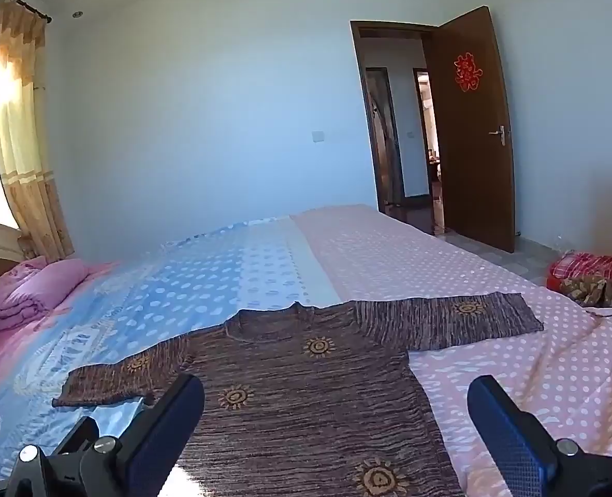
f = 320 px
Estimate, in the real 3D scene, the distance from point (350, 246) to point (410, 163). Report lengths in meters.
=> 3.74
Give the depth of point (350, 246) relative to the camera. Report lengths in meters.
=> 0.99
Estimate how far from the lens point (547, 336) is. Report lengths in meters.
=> 0.38
